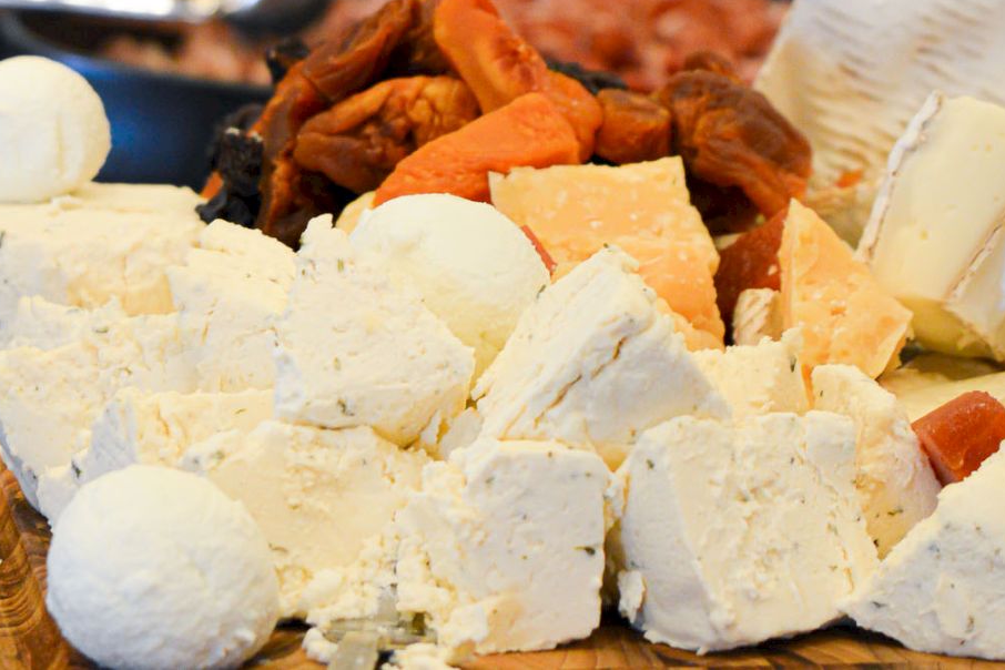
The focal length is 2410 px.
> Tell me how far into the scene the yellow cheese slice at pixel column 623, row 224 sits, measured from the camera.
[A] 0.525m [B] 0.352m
[A]
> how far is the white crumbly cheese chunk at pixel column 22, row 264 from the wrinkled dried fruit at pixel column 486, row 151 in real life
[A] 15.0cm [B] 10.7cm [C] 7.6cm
[B]
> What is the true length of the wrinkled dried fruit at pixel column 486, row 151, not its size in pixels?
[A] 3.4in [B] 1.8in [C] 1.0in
[B]
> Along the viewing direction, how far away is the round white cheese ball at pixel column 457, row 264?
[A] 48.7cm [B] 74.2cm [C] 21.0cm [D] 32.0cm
[A]
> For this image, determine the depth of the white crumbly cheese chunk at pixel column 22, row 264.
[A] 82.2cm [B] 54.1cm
[B]
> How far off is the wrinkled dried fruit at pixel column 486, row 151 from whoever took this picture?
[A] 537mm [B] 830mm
[A]
